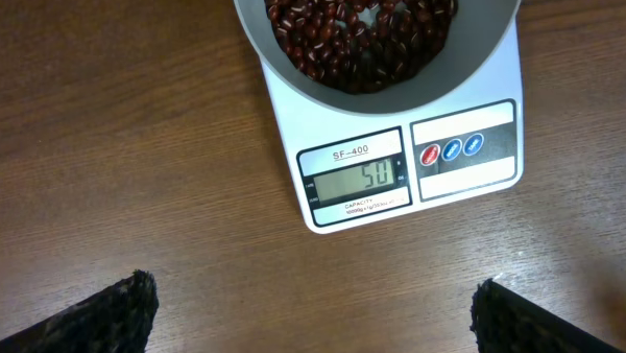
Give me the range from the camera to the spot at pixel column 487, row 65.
About 20.2 cm.
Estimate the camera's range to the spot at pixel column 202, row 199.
About 24.2 cm.
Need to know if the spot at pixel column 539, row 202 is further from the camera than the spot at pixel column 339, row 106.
Yes.
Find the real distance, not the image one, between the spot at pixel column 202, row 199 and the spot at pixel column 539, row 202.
About 24.8 cm.
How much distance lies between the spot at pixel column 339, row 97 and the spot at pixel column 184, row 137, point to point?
About 11.4 cm.
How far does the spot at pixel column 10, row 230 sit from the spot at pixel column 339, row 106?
About 25.2 cm.
